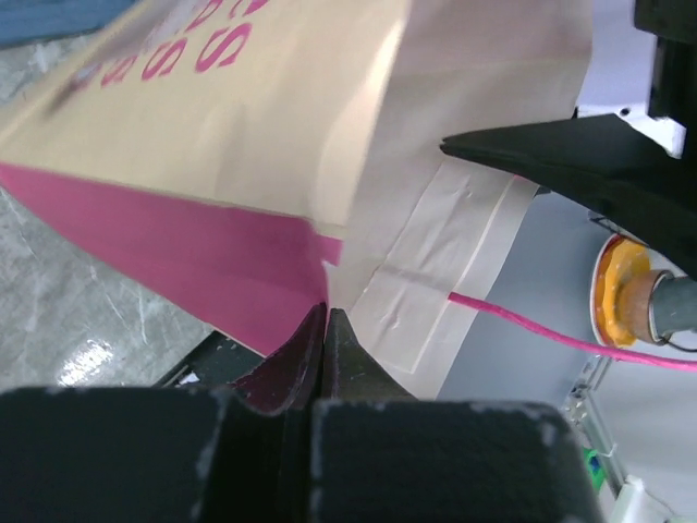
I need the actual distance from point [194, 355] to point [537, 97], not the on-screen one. Roughly 31.5 centimetres.
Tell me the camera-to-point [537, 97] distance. I'd estimate 22.9 centimetres.
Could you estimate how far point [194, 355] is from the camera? 36.0 centimetres, roughly.
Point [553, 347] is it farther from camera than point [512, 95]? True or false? true
